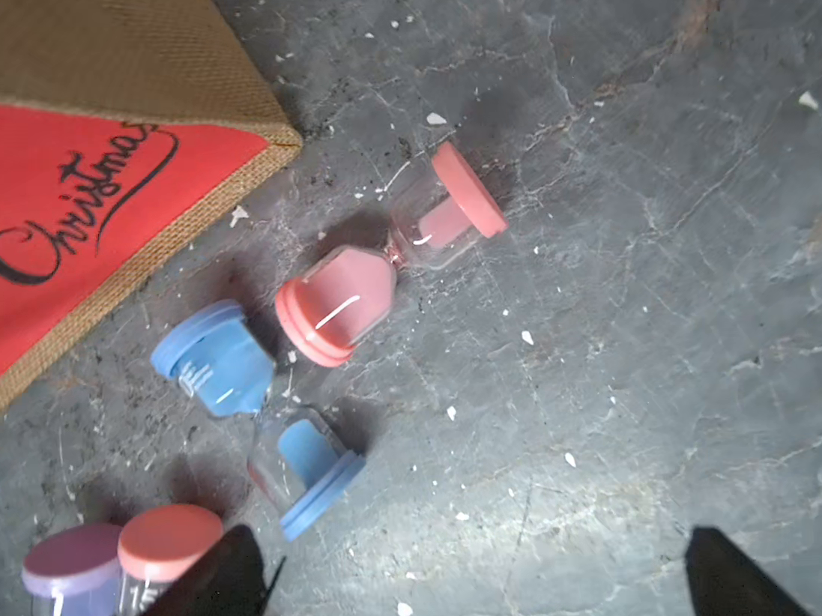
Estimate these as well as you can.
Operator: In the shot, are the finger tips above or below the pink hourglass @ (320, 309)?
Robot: The finger tips appear below the pink hourglass @ (320, 309) in the shot.
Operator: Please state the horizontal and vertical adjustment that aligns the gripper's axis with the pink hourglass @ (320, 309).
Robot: You'd move 72 millimeters left and 25 millimeters down.
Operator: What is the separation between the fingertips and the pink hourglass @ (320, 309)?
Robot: About 143 millimeters from the pink hourglass @ (320, 309).
